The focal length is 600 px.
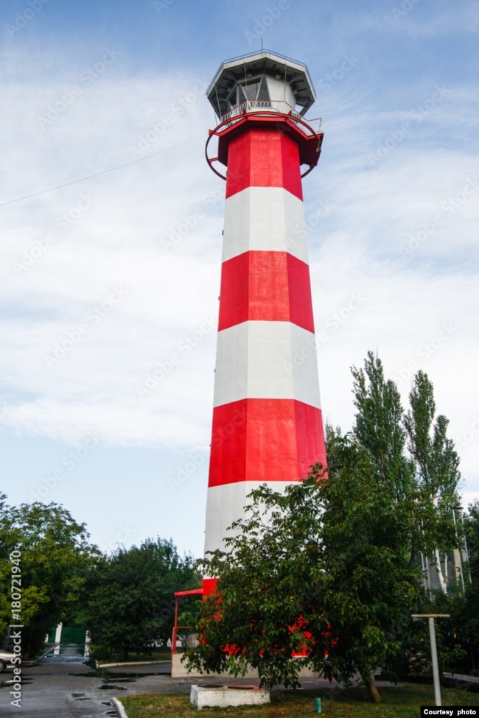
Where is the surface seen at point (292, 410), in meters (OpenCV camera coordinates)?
(2.12, 2.07, 24.11)

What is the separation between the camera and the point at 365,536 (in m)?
15.6

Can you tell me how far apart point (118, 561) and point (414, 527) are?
79.9ft

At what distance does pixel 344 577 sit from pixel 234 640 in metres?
3.45

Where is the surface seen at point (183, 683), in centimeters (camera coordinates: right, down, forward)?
(-210, 1205, 2233)

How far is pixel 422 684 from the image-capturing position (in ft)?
64.4

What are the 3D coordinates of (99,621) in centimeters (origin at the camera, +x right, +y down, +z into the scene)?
(-770, 1450, 3309)

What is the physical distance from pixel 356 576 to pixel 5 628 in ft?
80.2

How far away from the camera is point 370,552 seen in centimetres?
1512

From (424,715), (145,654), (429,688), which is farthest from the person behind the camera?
(145,654)

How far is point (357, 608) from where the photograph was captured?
47.1ft

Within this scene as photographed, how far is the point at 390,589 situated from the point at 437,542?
2099 mm

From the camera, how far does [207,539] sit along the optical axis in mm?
23656

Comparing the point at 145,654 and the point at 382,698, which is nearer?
the point at 382,698

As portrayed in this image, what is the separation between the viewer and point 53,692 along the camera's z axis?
65.2 feet

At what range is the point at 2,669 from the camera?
86.0ft

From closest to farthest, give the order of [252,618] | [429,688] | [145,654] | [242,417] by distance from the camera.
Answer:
[252,618] → [429,688] → [242,417] → [145,654]

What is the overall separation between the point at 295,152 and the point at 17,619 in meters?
27.3

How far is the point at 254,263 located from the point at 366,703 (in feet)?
56.8

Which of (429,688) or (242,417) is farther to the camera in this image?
(242,417)

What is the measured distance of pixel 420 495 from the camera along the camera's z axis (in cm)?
1652

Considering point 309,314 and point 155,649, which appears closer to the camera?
point 309,314

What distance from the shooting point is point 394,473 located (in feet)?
98.5
